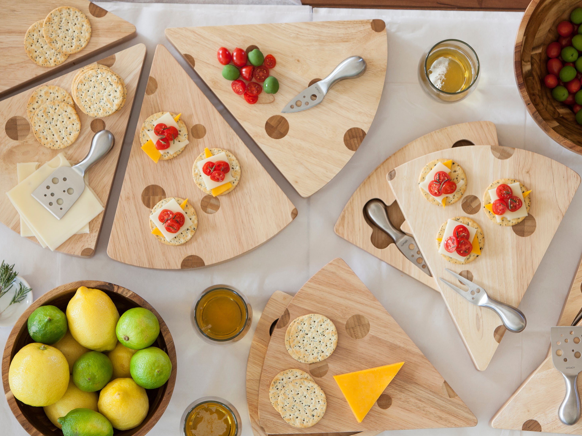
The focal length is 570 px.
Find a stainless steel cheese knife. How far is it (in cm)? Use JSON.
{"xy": [71, 178], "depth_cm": 80.0}
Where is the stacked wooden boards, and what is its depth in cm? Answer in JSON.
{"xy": [501, 242], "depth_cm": 80.1}
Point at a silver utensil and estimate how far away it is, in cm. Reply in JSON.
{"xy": [569, 366], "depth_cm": 80.0}
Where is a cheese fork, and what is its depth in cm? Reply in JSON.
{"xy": [487, 302], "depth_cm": 78.7}
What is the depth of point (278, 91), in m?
0.81
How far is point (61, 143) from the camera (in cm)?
80.4
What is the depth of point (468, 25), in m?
0.85
